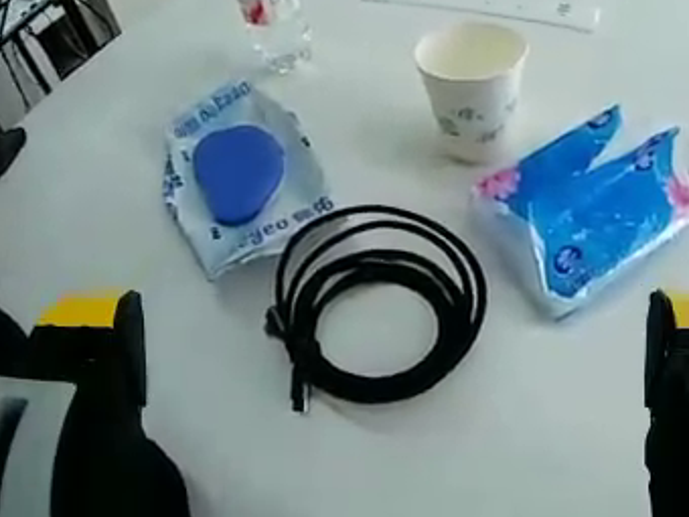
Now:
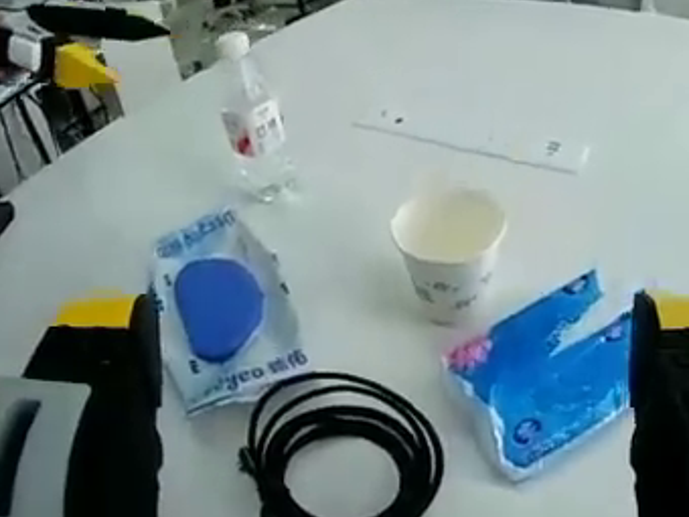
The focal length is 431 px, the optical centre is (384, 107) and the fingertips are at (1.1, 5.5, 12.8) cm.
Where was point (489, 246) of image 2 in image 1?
[514, 65]
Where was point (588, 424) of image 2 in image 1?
[629, 251]
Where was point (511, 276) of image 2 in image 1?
[534, 115]
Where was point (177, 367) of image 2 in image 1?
[198, 238]
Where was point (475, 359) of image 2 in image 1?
[505, 190]
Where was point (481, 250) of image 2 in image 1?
[506, 69]
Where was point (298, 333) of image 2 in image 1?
[323, 182]
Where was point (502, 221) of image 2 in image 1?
[524, 45]
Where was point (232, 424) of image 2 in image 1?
[257, 281]
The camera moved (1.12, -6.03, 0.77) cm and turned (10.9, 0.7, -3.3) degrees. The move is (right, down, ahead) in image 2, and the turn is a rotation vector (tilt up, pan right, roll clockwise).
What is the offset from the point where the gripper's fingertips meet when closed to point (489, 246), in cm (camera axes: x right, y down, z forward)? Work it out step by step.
In image 1: (514, 65)
Lens distortion: too large to triangulate
Depth ≈ 25.7 cm
Right of the camera ≈ 6.6 cm
Down from the camera ≈ 8.8 cm
From the fingertips = (right, down, depth) - fingertips = (6.6, 8.8, 25.7) - (1.1, 5.5, 12.8) = (5.5, 3.3, 12.9) cm
Is that point where the fingertips would close? no
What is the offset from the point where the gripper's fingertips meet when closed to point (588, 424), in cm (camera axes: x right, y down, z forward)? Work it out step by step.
In image 1: (629, 251)
Lens distortion: too large to triangulate
Depth ≈ 18.5 cm
Right of the camera ≈ 12.3 cm
Down from the camera ≈ 19.2 cm
From the fingertips = (right, down, depth) - fingertips = (12.3, 19.2, 18.5) - (1.1, 5.5, 12.8) = (11.2, 13.7, 5.7) cm
Is that point where the fingertips would close? no
